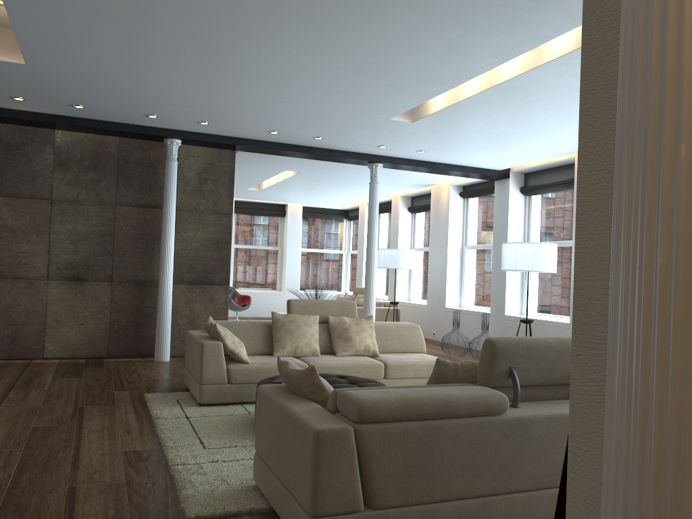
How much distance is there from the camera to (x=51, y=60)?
525cm

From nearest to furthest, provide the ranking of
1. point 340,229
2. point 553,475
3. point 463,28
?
point 553,475, point 463,28, point 340,229

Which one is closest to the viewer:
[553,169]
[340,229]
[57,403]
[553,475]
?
[553,475]

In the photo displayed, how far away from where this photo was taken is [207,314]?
8278 mm

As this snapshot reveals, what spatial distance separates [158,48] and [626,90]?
4.61 m

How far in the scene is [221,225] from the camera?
8.36m

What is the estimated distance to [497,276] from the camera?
989 centimetres

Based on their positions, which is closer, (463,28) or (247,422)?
(463,28)

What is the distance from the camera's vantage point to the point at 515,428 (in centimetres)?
290

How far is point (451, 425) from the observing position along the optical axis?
276 cm

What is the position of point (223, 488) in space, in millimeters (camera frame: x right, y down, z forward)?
(-683, 1273, 3336)

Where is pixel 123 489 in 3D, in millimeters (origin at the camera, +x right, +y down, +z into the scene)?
(-1228, 1269, 3304)

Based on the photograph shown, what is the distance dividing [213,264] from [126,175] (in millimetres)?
1637

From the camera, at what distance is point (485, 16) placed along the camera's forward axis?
4.01 metres

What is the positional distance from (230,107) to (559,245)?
5.34m

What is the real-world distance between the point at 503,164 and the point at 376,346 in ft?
13.9

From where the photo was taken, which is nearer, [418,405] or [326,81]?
[418,405]

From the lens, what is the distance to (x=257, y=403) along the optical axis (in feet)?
11.1

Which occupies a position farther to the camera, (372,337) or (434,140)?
(434,140)

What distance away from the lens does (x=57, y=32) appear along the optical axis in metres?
4.60

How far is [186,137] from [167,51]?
293cm

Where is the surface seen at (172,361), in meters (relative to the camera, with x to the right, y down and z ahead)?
(-2.26, 1.33, 7.83)

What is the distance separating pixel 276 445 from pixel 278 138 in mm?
5609
